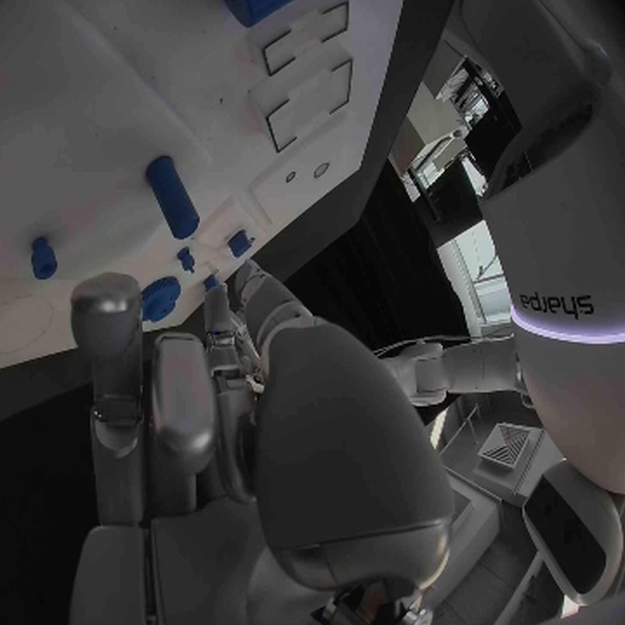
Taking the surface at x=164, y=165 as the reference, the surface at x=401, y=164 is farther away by 139cm.
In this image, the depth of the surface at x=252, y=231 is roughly 28cm.
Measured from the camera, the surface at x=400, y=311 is 154cm away.
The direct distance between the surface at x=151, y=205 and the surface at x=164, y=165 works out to 3cm.
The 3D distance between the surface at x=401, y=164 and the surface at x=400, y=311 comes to 82cm.
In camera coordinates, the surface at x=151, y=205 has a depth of 12cm.
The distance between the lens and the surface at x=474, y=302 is 320cm.
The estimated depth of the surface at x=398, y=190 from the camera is 152cm.
